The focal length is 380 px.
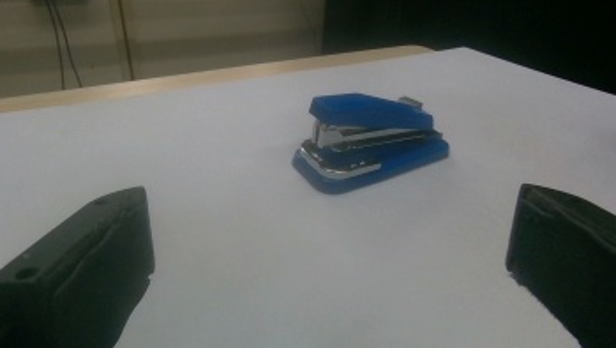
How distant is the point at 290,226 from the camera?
0.802ft

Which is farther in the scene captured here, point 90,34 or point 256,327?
point 90,34

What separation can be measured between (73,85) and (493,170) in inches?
55.02

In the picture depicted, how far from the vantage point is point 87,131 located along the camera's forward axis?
0.319m

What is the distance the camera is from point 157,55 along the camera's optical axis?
144.9cm

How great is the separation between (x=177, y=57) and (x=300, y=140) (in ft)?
4.375

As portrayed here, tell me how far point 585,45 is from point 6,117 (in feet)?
3.104

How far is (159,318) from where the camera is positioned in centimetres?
18.1

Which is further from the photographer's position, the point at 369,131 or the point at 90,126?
the point at 90,126

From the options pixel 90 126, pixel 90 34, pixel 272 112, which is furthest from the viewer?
pixel 90 34

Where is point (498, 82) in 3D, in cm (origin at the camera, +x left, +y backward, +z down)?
(-25.1, -51.6, -12.1)

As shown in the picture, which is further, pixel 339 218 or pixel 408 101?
pixel 408 101

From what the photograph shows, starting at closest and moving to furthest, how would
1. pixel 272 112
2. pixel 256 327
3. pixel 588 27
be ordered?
pixel 256 327
pixel 272 112
pixel 588 27

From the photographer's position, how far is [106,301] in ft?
0.223

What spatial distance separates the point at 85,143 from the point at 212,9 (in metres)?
1.355

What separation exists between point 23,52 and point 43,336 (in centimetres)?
144.2

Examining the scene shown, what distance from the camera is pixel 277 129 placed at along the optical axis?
1.163 feet

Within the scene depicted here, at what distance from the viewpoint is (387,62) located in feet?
1.781

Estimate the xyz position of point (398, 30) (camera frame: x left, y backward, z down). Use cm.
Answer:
(-27.5, -119.2, -43.9)

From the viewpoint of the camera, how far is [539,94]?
0.488 m

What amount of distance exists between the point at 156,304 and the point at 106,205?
0.425ft

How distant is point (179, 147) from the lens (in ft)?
1.023

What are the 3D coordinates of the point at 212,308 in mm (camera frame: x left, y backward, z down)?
(48, -189, 67)
